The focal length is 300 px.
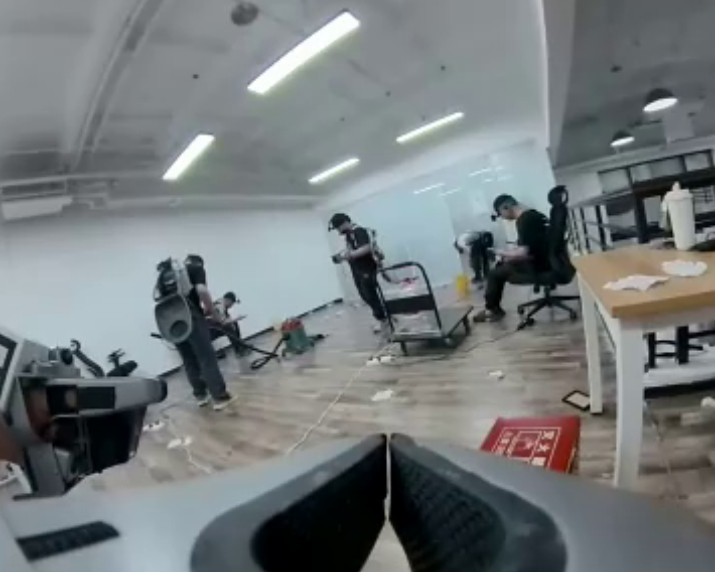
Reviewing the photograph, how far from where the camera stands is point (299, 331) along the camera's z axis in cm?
396.7

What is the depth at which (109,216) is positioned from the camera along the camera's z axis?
13.918 ft

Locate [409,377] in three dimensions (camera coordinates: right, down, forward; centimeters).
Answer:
(39.3, 70.3, 224.0)

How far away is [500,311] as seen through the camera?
2.998 metres

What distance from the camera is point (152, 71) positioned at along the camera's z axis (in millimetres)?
2720

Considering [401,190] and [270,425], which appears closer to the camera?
[270,425]

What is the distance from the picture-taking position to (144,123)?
11.760 ft

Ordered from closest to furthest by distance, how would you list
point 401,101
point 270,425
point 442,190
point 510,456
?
point 510,456
point 270,425
point 401,101
point 442,190

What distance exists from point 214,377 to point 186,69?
3.430 metres

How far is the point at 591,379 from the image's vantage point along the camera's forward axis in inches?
44.16

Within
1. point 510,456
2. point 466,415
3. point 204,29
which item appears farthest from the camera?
point 204,29

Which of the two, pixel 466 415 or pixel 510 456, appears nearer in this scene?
pixel 510 456

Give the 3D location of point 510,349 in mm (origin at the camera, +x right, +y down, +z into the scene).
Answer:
(1180, 496, 2151)

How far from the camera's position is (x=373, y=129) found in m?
5.873

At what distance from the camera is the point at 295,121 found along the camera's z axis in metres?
4.916

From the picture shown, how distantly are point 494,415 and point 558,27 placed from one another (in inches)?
97.79

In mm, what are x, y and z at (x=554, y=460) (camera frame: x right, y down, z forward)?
(344, 312, 429)

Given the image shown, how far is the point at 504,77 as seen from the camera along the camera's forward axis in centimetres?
431.9

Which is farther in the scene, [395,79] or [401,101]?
[401,101]

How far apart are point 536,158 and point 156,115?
6134 mm

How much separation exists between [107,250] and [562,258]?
6.042 metres

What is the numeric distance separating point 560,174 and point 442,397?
658.6 centimetres

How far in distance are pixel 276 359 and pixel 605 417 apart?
353.9 cm
